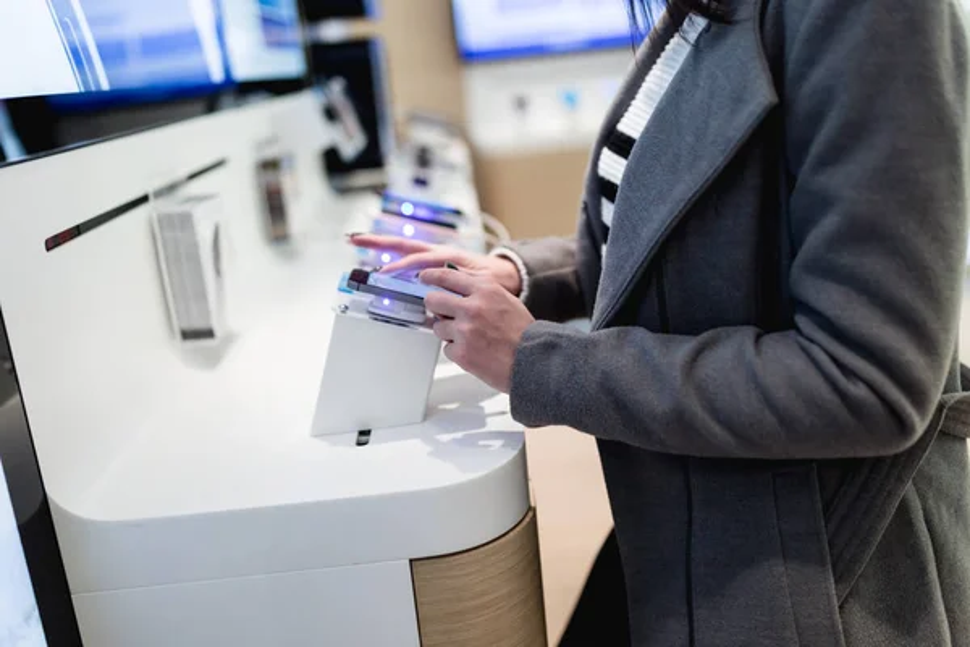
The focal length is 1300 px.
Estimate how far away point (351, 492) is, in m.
1.205
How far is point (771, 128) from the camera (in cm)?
112.7
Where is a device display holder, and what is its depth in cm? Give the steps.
Location: (193, 266)
Endpoints: (180, 186), (207, 356)
Span in the image = sqrt((207 - 180)**2 + (356 - 186)**2) = 172 px
Physical span ~ 20.4 cm
Depth = focal length * physical span / span in the image = 1300 * 20.4 / 172 = 154.2 cm
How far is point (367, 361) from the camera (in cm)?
129.5
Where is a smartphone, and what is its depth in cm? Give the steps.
Location: (392, 287)
Endpoints: (348, 279), (458, 295)
Span in the image = sqrt((458 - 348)**2 + (295 - 279)**2) = 111 px
Physical span ~ 10.8 cm
Depth = focal length * physical span / span in the image = 1300 * 10.8 / 111 = 126.5 cm
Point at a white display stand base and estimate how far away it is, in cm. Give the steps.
Location: (374, 374)
Endpoints: (328, 434), (406, 325)
Span in the image = sqrt((406 - 328)**2 + (434 - 325)**2) = 134 px
Physical span ~ 13.3 cm
Depth = focal length * physical span / span in the image = 1300 * 13.3 / 134 = 129.0 cm
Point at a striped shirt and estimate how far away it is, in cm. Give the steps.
Location: (642, 114)
Endpoints: (603, 222), (694, 15)
Span in the image = sqrt((694 - 603)**2 + (222 - 15)**2) = 226 px
Physical span ~ 21.7 cm
Depth = focal length * physical span / span in the image = 1300 * 21.7 / 226 = 124.8 cm
